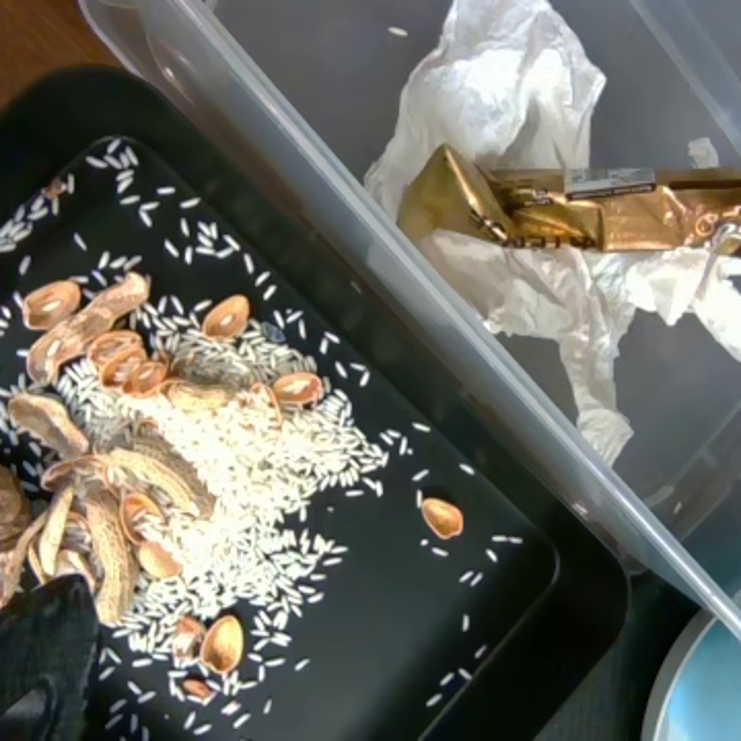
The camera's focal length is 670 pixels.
I need to center on the black tray at (381, 639). Shift left or right? Return JSON.
Answer: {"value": "left"}
What's the distance to the black tray at (381, 639) from the camera position in centimetres? Return JSON.
Answer: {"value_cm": 27.1}
